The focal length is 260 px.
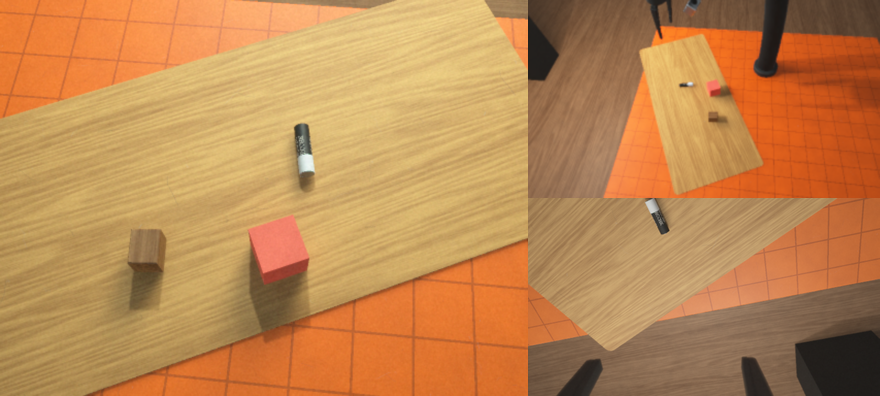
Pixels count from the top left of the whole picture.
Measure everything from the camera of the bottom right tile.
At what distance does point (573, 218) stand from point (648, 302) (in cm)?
17.1

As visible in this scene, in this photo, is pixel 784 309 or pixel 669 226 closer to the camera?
pixel 669 226

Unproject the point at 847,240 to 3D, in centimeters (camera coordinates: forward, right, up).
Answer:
(40.6, 22.5, 8.9)

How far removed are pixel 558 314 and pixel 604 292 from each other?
0.099 metres

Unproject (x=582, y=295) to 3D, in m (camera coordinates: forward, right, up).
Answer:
(0.437, -0.206, 0.002)

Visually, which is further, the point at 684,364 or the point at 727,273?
the point at 684,364

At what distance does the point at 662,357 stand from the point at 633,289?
4.436 ft

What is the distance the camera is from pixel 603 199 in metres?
0.367

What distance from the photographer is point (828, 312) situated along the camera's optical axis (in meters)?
1.577

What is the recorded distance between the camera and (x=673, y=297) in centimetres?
44.3

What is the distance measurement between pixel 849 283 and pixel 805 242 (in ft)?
0.372

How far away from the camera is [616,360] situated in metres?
1.712

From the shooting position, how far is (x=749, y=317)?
1581 millimetres

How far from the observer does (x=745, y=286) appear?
439mm

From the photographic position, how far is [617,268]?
1.366 feet

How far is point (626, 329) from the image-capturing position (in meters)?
0.472

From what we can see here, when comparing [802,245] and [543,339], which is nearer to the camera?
[802,245]
